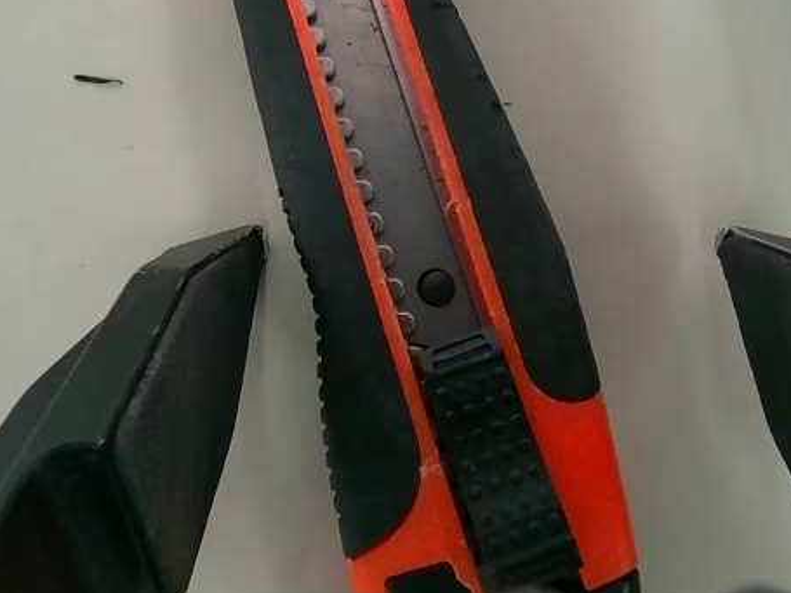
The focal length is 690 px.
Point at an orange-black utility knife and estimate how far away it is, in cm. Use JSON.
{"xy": [471, 461], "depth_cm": 8.1}
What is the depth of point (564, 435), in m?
0.084
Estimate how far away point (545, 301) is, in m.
0.085
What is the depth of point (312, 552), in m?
0.094
